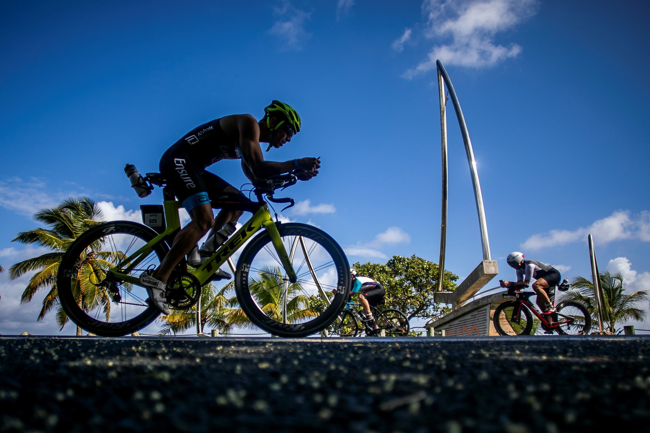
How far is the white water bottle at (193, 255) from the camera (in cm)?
320.1
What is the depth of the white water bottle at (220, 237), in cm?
326.4
